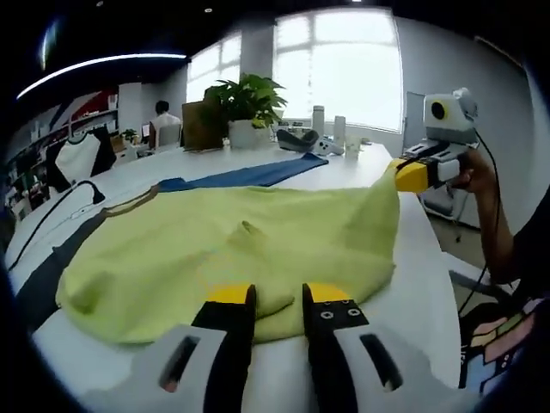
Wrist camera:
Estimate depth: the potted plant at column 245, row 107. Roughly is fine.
The camera is 0.69 m from the potted plant at column 245, row 107.
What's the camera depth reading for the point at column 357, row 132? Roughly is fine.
1.92 m, roughly.
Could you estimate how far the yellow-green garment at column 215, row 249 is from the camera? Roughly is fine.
I'd estimate 0.16 m.
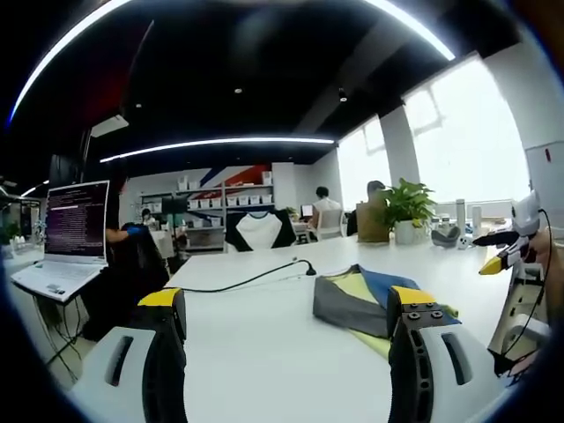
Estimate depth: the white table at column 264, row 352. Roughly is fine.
The camera is 0.24 m from the white table at column 264, row 352.
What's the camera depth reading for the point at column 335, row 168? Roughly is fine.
4.72 m, roughly.
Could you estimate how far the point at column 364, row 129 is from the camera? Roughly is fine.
I'd estimate 3.43 m.
